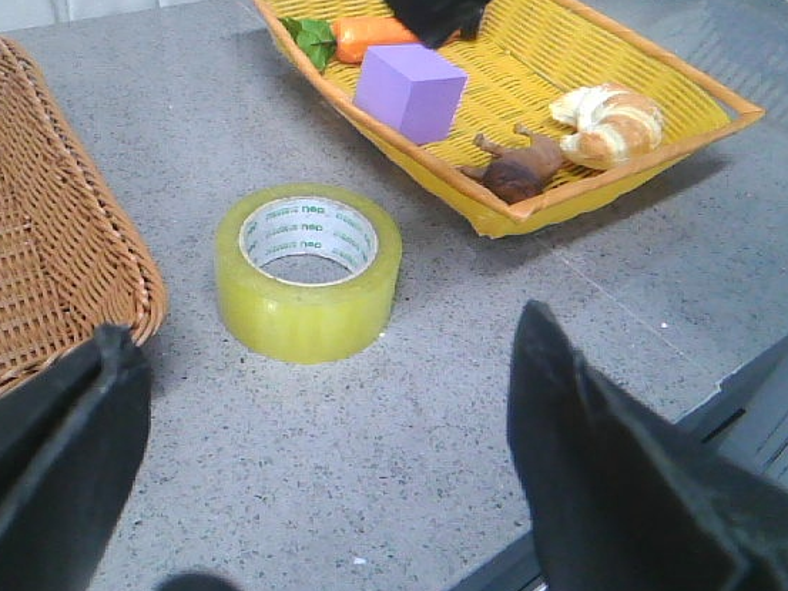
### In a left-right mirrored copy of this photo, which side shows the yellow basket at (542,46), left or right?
left

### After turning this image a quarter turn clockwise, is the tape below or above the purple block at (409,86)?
above

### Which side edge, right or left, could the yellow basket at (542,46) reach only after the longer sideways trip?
left

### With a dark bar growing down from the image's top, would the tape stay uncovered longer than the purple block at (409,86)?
yes

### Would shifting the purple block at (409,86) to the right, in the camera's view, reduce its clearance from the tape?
no

